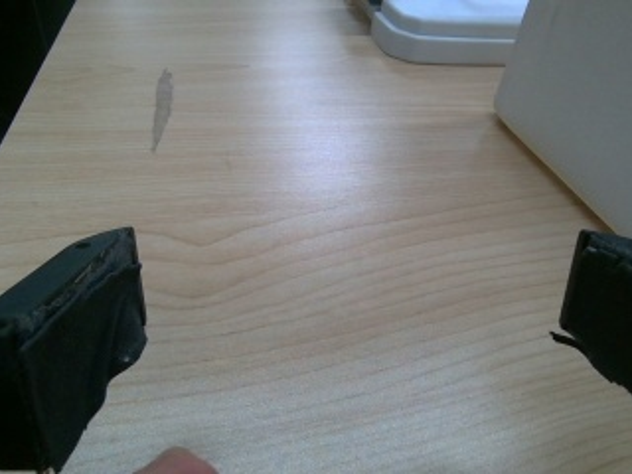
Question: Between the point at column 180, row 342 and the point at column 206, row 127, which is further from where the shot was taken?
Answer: the point at column 206, row 127

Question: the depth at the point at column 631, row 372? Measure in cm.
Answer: around 7.4 cm

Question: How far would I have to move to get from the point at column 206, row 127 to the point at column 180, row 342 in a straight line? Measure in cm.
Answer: around 13.3 cm

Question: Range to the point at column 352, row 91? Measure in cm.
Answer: around 27.6 cm

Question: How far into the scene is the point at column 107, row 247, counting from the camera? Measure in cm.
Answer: around 7.8 cm

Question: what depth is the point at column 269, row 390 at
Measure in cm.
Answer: around 12.6 cm

